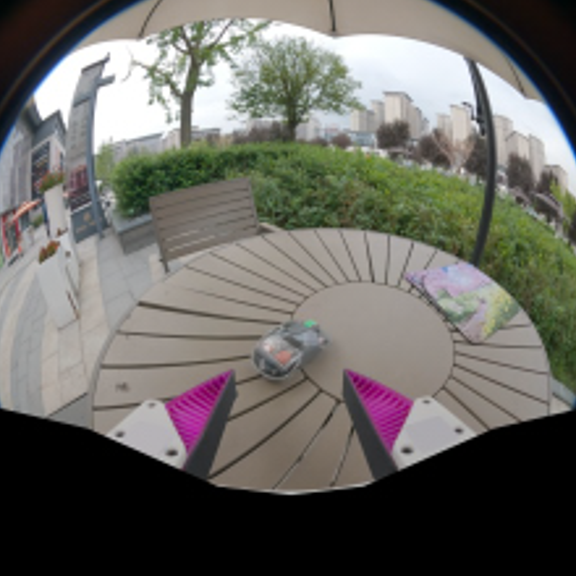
[request] Judge whether pixel (401, 401) lies more than 0.04 metres away from the camera. (Y/N)
[reply] Y
[request] Need depth of pixel (367, 289) from the camera.
[reply] about 0.396 metres
[request] Estimate the camera's range to pixel (483, 247).
[reply] about 0.696 metres
[request] Does pixel (299, 307) lie farther from the camera than pixel (284, 223)? (Y/N)
[reply] N
